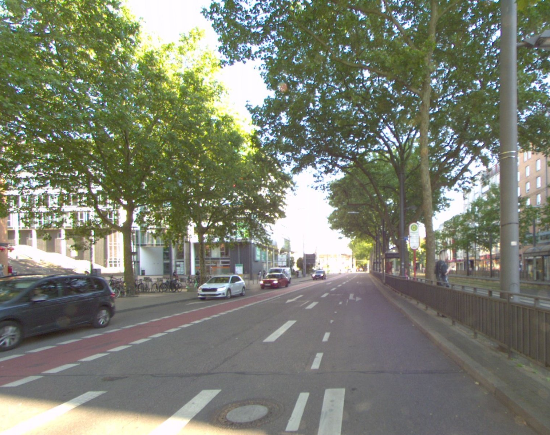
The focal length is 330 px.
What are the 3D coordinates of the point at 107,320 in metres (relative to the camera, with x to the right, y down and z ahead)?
(-4.95, 3.22, 10.99)

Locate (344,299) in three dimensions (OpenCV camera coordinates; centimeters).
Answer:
(380, 441, 1726)

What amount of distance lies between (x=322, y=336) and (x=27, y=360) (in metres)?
6.16

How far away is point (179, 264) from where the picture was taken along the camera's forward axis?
67005mm

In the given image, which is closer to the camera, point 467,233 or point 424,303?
point 424,303

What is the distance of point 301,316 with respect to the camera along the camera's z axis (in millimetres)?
11764

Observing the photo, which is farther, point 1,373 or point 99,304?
point 99,304

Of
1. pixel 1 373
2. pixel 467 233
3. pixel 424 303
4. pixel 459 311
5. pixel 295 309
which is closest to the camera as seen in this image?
pixel 459 311

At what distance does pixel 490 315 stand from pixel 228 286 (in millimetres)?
17076

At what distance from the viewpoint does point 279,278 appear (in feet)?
101

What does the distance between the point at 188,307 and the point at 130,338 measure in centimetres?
797

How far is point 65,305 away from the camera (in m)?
9.65

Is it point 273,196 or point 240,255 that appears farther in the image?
point 240,255

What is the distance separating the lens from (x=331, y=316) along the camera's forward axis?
11047 millimetres

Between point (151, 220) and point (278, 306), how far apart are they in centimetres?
2233

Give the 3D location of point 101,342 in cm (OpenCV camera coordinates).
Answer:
(-425, 321, 903)

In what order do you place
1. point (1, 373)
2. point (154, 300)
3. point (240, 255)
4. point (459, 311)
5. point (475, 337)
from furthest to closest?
point (240, 255) > point (154, 300) > point (1, 373) > point (459, 311) > point (475, 337)

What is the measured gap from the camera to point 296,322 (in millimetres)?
10368

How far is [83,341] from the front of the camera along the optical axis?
934 cm

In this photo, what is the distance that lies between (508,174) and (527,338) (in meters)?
2.49

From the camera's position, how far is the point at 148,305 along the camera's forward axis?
17.6 m

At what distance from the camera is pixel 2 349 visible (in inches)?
314

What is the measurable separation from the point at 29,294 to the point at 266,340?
568cm
